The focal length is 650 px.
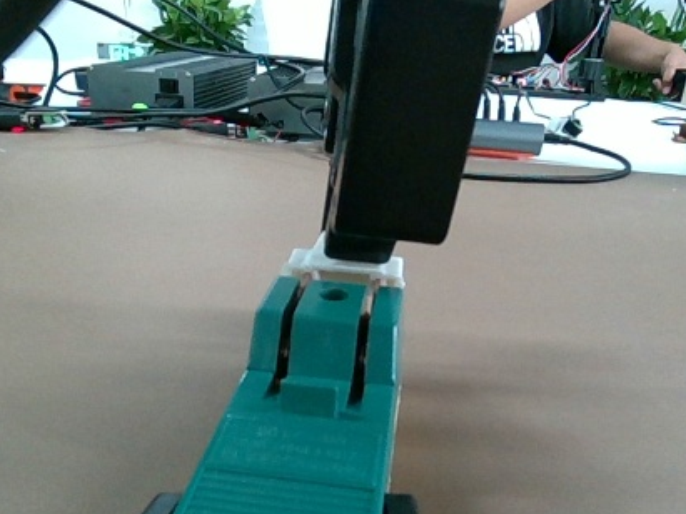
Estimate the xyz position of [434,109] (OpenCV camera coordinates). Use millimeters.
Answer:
(22, -35, 157)

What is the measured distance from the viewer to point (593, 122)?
36.47 inches

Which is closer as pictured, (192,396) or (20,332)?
(192,396)

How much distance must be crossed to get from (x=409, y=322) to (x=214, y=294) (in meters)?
0.09

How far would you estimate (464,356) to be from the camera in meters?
0.26

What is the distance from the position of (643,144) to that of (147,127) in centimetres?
57.2

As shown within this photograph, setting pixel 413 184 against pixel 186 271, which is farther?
pixel 186 271

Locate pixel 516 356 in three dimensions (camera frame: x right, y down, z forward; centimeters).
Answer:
(7.0, 4.1, 26.1)

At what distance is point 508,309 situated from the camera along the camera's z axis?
0.996 ft

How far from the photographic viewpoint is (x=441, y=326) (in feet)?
0.93

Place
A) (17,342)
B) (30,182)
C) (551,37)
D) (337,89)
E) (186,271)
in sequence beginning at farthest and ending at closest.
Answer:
(551,37)
(30,182)
(186,271)
(17,342)
(337,89)

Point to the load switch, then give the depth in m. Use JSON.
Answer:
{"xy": [297, 483], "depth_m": 0.140}

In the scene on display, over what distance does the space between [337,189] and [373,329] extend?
40 millimetres

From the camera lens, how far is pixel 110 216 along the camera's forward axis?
1.316 ft

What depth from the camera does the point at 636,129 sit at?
0.90 meters

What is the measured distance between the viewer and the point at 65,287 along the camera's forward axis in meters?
0.30

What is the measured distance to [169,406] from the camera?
21.5 centimetres

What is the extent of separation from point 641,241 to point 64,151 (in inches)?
17.98
